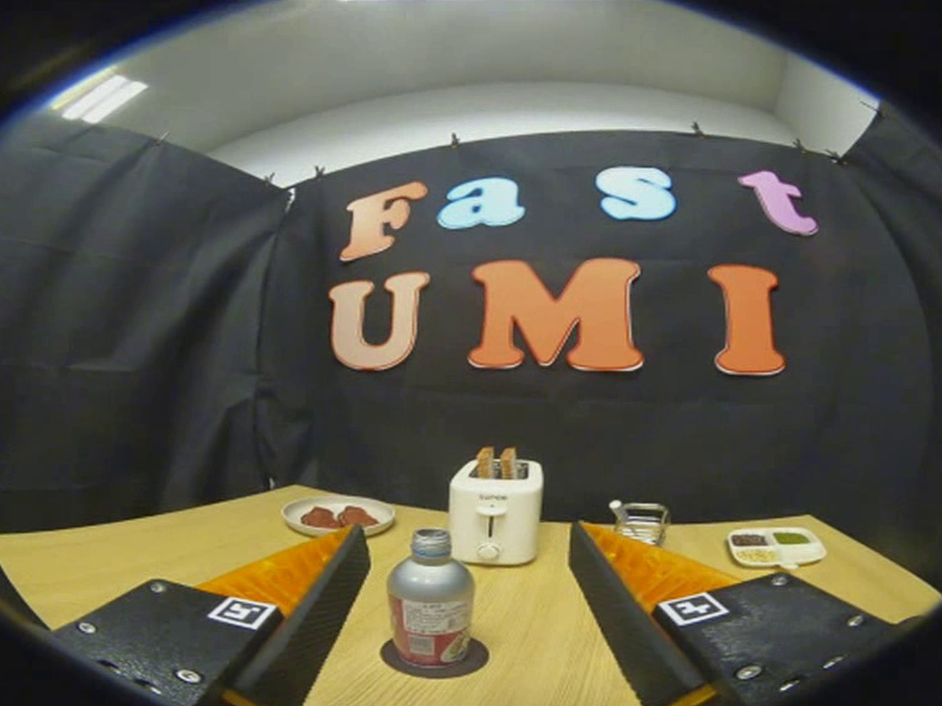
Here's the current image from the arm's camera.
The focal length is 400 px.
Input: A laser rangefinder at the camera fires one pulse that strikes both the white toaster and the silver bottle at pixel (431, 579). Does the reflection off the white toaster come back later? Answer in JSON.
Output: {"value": "yes"}
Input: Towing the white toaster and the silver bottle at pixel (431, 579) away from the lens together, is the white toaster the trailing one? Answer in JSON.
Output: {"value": "no"}
